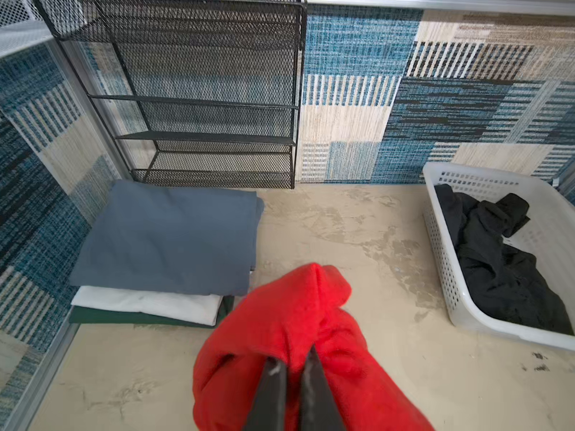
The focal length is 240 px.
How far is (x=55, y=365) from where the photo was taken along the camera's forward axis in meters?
0.375

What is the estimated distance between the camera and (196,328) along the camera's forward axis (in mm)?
405

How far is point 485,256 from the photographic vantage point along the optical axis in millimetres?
437

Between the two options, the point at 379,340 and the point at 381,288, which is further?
the point at 381,288

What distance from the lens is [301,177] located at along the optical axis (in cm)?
66.7

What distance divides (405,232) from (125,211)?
1.893ft

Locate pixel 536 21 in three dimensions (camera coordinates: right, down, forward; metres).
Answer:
(0.463, -0.337, 0.431)

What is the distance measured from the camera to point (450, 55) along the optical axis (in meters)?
0.470

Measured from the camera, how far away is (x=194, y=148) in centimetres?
57.6

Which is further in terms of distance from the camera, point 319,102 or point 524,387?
point 319,102

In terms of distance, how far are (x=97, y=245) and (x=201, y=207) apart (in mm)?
176

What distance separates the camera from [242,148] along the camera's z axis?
1.915 ft

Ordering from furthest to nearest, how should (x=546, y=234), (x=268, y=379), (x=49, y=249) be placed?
(x=546, y=234)
(x=49, y=249)
(x=268, y=379)

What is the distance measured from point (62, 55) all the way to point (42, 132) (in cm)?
13.8

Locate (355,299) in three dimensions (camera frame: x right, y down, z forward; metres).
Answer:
(0.125, 0.144, 0.443)

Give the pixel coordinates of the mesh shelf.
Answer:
(202,104)

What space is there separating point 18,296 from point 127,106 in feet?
1.178

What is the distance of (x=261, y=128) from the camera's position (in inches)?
21.96
